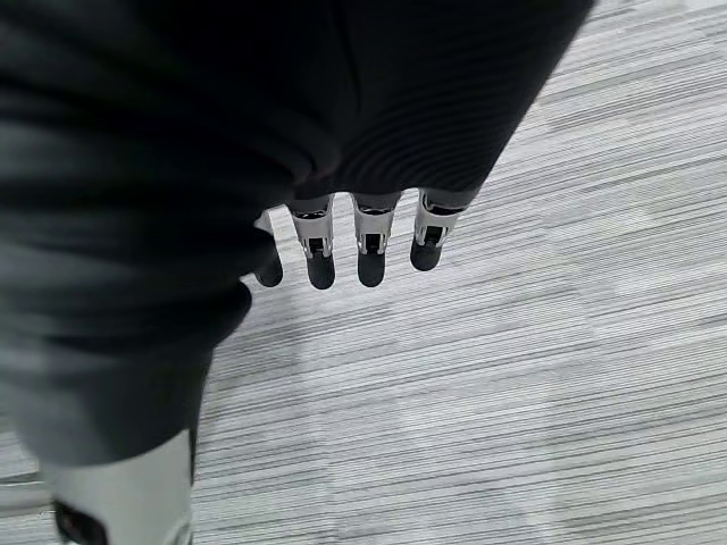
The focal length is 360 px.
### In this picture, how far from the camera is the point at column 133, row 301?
Measured from the camera, the point at column 133, row 301 is 5.2 centimetres away.

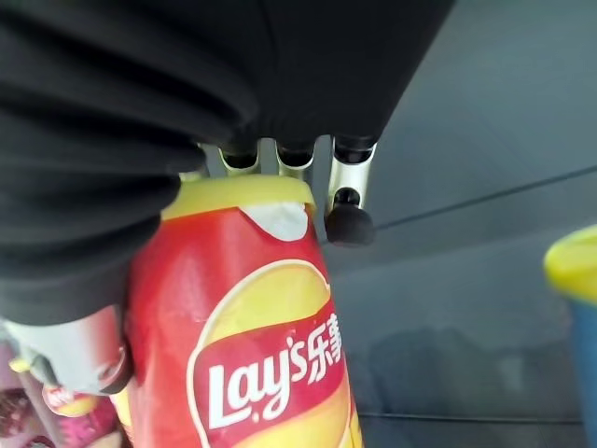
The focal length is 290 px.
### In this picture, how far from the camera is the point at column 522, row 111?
Measured from the camera, the point at column 522, row 111 is 21.9 centimetres away.

